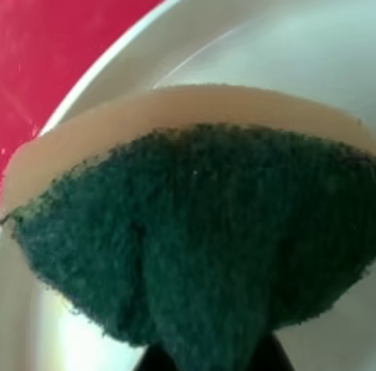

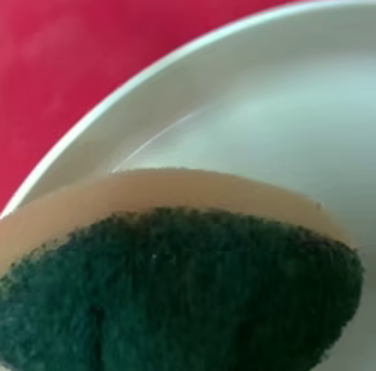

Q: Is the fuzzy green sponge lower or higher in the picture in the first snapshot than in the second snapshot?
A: Higher.
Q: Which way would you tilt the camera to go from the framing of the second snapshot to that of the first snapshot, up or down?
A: Down.
